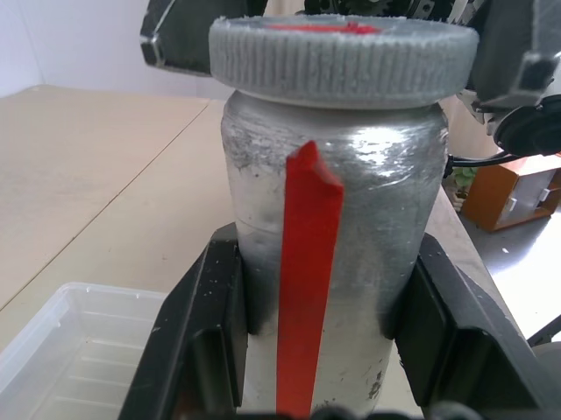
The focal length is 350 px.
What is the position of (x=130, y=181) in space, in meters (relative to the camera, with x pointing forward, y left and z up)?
(0.401, 0.176, 0.035)

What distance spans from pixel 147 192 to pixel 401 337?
349mm

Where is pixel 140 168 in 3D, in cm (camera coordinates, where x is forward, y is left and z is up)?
(42.9, 17.4, 5.4)

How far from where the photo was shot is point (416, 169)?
59 millimetres

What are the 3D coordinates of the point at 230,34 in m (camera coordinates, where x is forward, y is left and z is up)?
(0.055, 0.008, 0.029)

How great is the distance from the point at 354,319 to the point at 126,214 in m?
0.323

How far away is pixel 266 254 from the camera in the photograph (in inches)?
2.64

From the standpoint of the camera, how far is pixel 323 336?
72 mm

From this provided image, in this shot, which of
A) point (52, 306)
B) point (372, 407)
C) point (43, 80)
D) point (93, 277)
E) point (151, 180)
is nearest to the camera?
point (372, 407)

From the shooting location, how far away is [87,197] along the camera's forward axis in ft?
1.224

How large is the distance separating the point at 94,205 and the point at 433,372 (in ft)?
1.219

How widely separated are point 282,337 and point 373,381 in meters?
0.035

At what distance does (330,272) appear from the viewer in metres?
0.063

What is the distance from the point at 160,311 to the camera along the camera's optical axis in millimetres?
64

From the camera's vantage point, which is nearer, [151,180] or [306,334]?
[306,334]

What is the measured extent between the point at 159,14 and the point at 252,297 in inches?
2.39

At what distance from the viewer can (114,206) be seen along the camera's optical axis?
0.358m

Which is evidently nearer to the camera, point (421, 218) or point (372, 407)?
point (421, 218)

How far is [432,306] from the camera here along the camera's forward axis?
65mm

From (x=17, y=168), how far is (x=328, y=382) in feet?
1.654

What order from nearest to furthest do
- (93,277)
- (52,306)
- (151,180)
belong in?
(52,306) → (93,277) → (151,180)

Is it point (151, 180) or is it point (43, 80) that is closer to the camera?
point (151, 180)

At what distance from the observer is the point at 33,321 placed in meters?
0.168
